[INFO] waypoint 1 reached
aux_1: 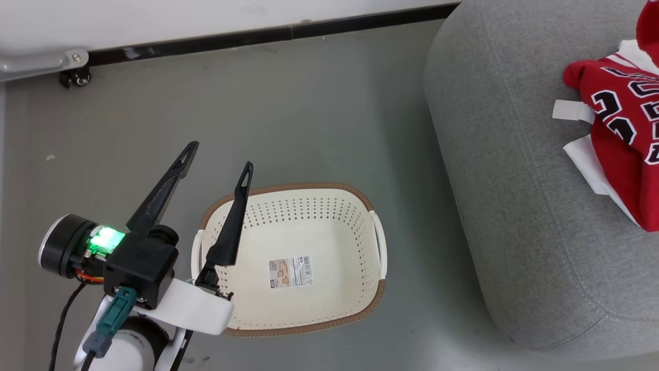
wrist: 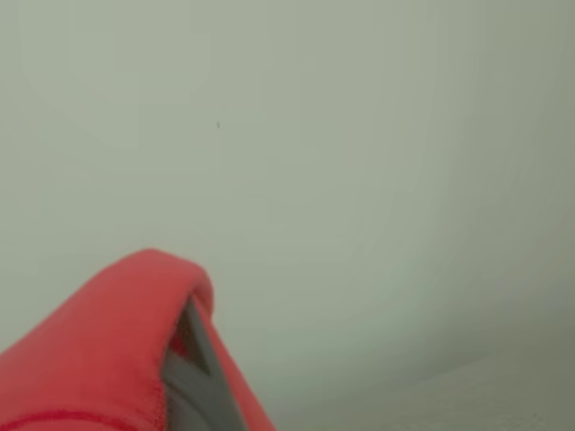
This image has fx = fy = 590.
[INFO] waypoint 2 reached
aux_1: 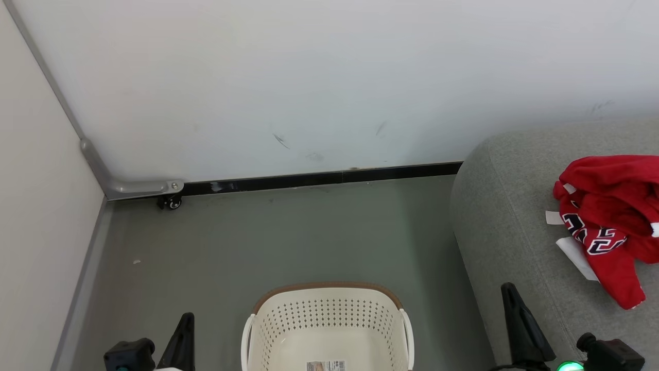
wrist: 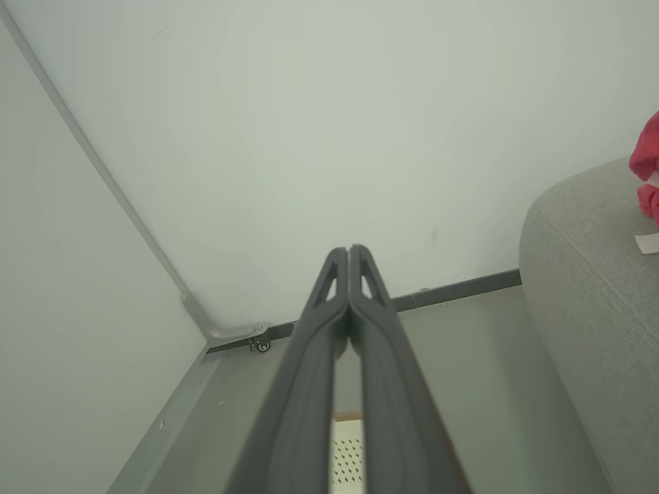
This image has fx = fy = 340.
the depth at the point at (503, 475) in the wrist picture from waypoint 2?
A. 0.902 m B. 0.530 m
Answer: B
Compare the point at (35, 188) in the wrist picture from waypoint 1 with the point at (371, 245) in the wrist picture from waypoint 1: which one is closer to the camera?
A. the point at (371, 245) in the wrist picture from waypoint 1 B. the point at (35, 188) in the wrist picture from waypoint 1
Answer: B
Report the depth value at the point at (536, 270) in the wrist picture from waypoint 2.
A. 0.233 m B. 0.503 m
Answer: B
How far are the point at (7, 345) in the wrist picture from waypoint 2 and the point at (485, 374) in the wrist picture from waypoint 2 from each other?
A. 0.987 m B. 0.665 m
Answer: A
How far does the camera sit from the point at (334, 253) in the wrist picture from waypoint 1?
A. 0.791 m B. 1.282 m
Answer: A
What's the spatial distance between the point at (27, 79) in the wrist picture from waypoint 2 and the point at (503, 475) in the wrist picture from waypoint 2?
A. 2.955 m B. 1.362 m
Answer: B
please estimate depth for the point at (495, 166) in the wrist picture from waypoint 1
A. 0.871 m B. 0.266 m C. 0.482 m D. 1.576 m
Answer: A
